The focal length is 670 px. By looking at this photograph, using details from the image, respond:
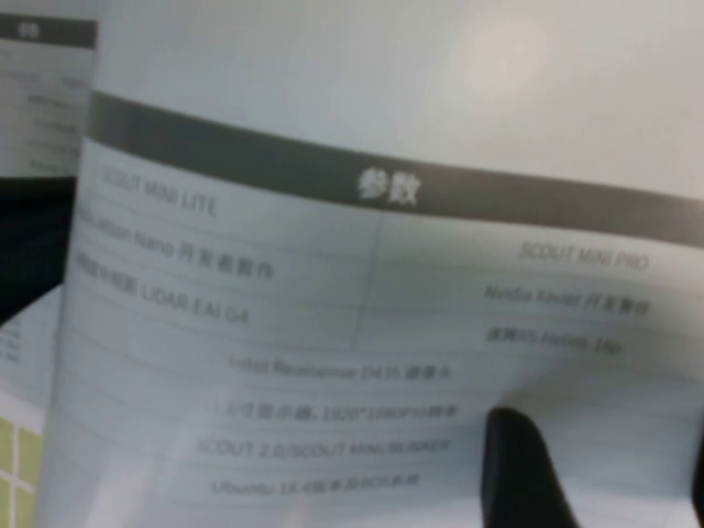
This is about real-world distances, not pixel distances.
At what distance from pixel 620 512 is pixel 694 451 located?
0.02 metres

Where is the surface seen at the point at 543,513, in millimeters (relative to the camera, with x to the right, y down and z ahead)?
(24, 29, 84)

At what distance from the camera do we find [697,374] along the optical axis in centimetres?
12.5

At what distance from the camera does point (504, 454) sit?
98 mm

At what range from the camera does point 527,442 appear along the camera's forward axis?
10.1cm

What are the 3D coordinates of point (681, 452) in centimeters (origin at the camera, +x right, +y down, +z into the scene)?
(6.4, 3.3, 12.9)

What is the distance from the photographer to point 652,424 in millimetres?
128

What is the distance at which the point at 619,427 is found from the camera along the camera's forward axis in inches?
5.07

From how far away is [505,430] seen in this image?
4.12 inches

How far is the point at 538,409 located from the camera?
13.0 cm

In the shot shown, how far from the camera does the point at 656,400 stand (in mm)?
127

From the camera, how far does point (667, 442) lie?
0.13 metres

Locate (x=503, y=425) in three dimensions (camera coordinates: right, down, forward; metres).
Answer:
(0.025, 0.023, 0.107)

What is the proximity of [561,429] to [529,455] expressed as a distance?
0.04 metres
